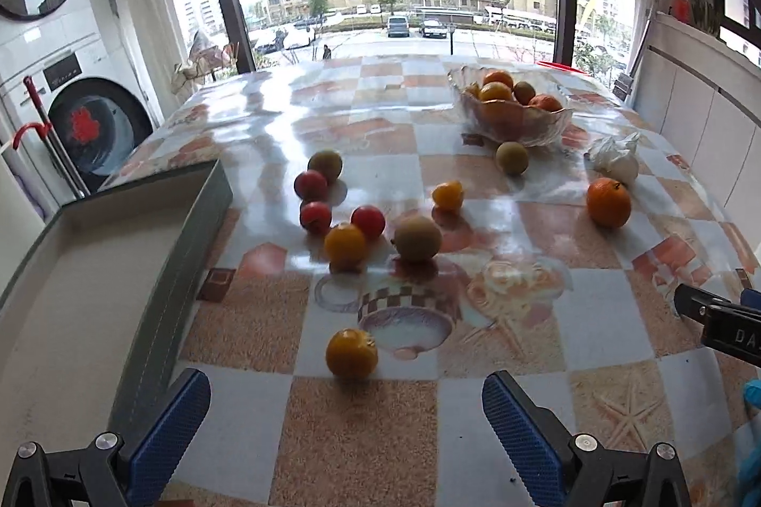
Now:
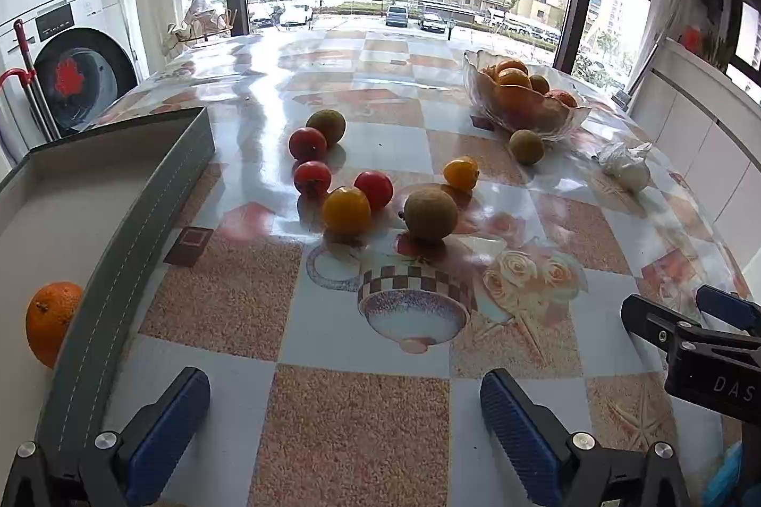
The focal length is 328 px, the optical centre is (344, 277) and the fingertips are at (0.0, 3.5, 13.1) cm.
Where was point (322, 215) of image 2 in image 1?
[325, 249]
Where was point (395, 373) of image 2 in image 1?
[390, 377]
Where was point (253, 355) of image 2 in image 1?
[273, 370]
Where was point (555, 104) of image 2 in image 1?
[535, 112]
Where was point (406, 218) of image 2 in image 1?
[397, 245]
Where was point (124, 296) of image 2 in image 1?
[169, 331]
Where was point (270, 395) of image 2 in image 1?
[288, 400]
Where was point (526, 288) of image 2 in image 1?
[509, 294]
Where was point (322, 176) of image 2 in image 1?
[322, 215]
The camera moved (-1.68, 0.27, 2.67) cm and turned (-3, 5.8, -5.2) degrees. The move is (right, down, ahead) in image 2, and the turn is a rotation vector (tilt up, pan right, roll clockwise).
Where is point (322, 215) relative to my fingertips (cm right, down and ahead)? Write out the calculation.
In image 1: (325, 249)
Lens distortion: small
With the camera's turn undone = (325, 249) rotated by (3, -5.8, 5.2) degrees = (295, 228)
Parallax in x = 295 - 322 = -27 px
Pixels from centre = 295 - 344 = -49 px
Depth = (focal length · move right - pixels from centre · move ahead) / parallax = (328 · (-1.68) - (-49) · 2.67) / (-27) = (-551.04 - (-130.83)) / (-27) = -420.21 / (-27) = 15.6 cm
Right of the camera = (x - centre x) · depth / focal length = (322 - 344) · 15.6 / 328 = -1.0 cm
Down from the camera = (y - centre y) · depth / focal length = (215 - 277) · 15.6 / 328 = -2.9 cm
From the fingertips = (right, down, depth) - fingertips = (-1.0, -2.9, 15.6) - (0.0, 3.5, 13.1) = (-1.0, -6.4, 2.5) cm
Between the fingers? no
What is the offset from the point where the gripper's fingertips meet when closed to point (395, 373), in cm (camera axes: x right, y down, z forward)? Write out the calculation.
In image 1: (390, 377)
Lens distortion: small
With the camera's turn undone = (390, 377) rotated by (3, -5.8, 5.2) degrees = (348, 360)
Parallax in x = 348 - 395 = -47 px
Pixels from centre = 348 - 344 = 4 px
Depth = (focal length · move right - pixels from centre · move ahead) / parallax = (328 · (-1.68) - 4 · 2.67) / (-47) = (-551.04 - 10.68) / (-47) = -561.72 / (-47) = 12.0 cm
Right of the camera ≈ 2.0 cm
Down from the camera ≈ 3.6 cm
From the fingertips = (right, down, depth) - fingertips = (2.0, 3.6, 12.0) - (0.0, 3.5, 13.1) = (2.0, 0.1, -1.1) cm
Between the fingers? yes
